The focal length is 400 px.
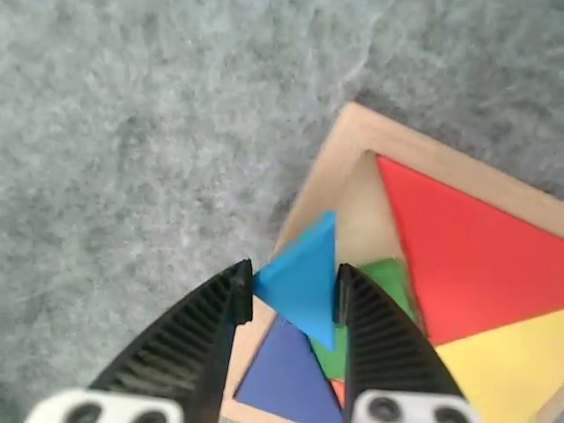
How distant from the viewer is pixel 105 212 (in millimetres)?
135

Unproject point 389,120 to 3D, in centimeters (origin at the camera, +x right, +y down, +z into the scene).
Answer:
(3.1, -2.4, 11.1)

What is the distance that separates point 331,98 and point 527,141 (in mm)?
59

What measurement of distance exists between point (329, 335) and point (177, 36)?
0.324 ft

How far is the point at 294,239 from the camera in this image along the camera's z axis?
125 millimetres

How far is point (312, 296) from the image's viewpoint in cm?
11.7

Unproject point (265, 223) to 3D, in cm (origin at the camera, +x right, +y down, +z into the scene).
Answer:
(-0.4, 0.6, 13.3)

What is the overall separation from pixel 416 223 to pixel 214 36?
0.265ft

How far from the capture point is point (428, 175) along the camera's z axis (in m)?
0.12

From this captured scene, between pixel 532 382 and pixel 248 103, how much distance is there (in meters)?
0.14

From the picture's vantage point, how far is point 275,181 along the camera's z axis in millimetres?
128

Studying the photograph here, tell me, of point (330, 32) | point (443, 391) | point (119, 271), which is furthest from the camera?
point (119, 271)

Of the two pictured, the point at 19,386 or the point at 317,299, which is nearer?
the point at 317,299

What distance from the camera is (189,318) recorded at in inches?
3.84

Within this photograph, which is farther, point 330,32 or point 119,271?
point 119,271

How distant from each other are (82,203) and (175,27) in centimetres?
6.5

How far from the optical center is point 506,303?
0.13 metres

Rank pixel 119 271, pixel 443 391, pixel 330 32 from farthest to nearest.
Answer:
pixel 119 271
pixel 330 32
pixel 443 391

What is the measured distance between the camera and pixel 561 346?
5.29 inches

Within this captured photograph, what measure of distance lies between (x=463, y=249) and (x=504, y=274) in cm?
1.6

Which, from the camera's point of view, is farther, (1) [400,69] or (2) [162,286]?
(2) [162,286]

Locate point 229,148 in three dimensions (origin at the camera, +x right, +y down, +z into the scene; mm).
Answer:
(-15, -18, 125)

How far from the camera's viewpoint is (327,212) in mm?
121
